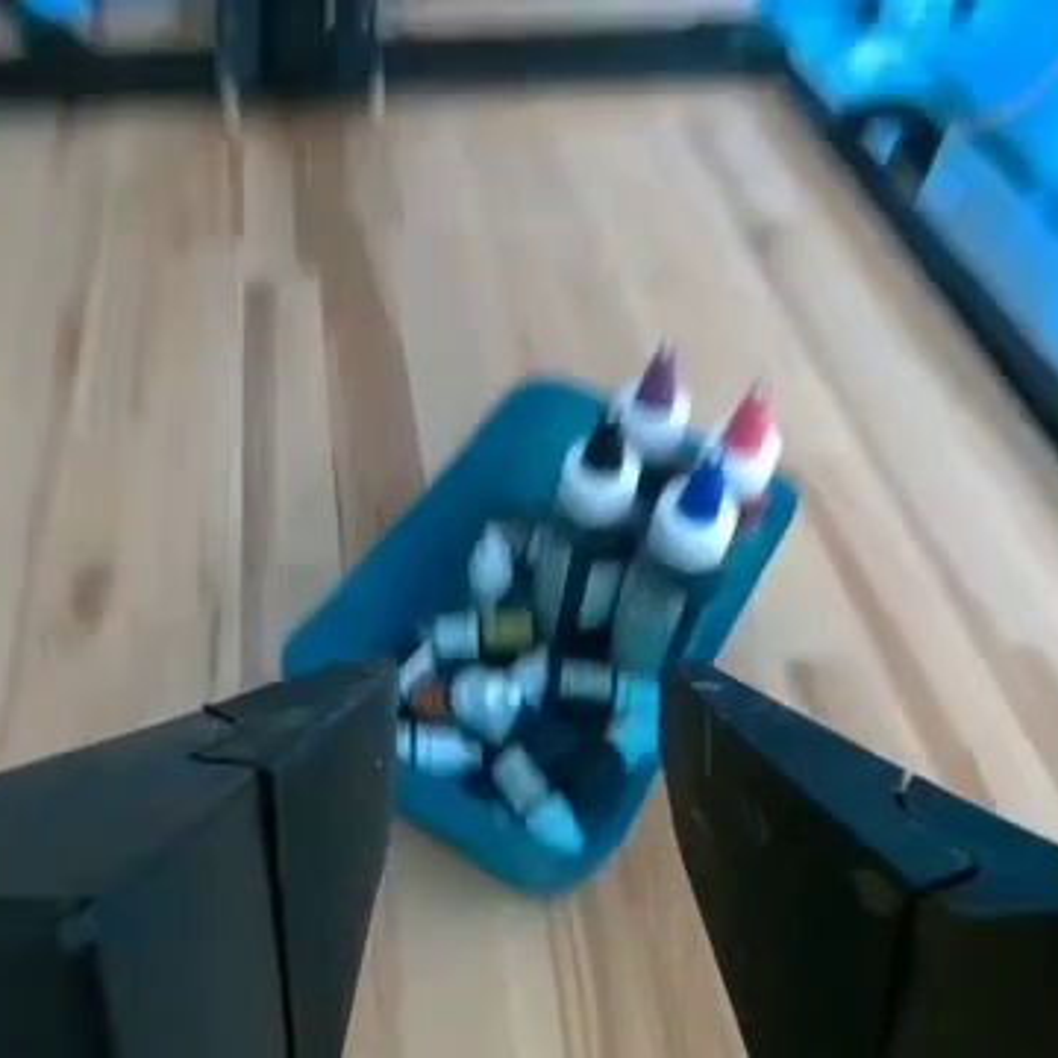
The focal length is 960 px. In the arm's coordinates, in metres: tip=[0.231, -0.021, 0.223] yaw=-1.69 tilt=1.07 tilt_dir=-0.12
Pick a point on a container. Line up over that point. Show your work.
Container: pixel (404, 586)
Where the gripper would land: below the picture
Offset right in the picture ≈ -0.031 m
Offset up in the picture ≈ 0.173 m
Picture right, in the arm's axes = (cos(yaw), sin(yaw)) = (cos(-1.69), sin(-1.69)) = (-0.119, -0.993)
Picture up, in the arm's axes = (-sin(yaw), cos(yaw)) = (0.993, -0.119)
Move = offset right · picture right + offset up · picture up = -0.031 · (-0.119, -0.993) + 0.173 · (0.993, -0.119) = (0.175, 0.010) m
Target = tip + move = (0.231, -0.021) + (0.175, 0.010) = (0.406, -0.011) m
Length of the move = √(0.175² + 0.010²) = 0.175 m
Lined up to begin with (within 0.02 m)? 0.175 ≥ 0.02, so no
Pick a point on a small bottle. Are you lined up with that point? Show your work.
Small bottle: pixel (650, 401)
Where the gripper would land: below the picture
Offset right in the picture ≈ 0.061 m
Offset up in the picture ≈ 0.205 m
Picture right, in the arm's axes = (cos(yaw), sin(yaw)) = (cos(-1.69), sin(-1.69)) = (-0.119, -0.993)
Picture up, in the arm's axes = (-sin(yaw), cos(yaw)) = (0.993, -0.119)
Move = offset right · picture right + offset up · picture up = 0.061 · (-0.119, -0.993) + 0.205 · (0.993, -0.119) = (0.196, -0.085) m
Target = tip + move = (0.231, -0.021) + (0.196, -0.085) = (0.427, -0.106) m
Length of the move = √(0.196² + (-0.085)²) = 0.214 m
Lined up (within 0.02 m)? 0.214 ≥ 0.02, so no
